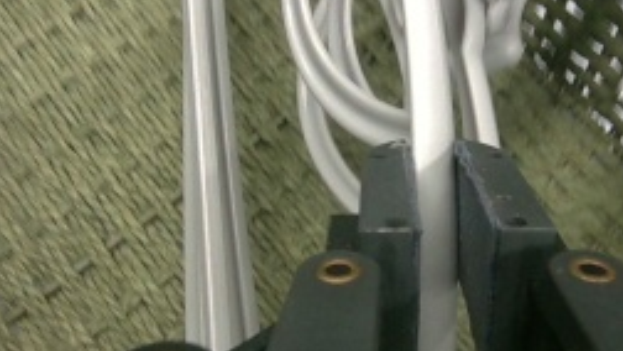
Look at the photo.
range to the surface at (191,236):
0.207 m
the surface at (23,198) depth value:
0.221 m
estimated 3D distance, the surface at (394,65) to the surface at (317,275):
0.178 m
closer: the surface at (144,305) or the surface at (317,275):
the surface at (317,275)
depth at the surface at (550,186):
0.213 m
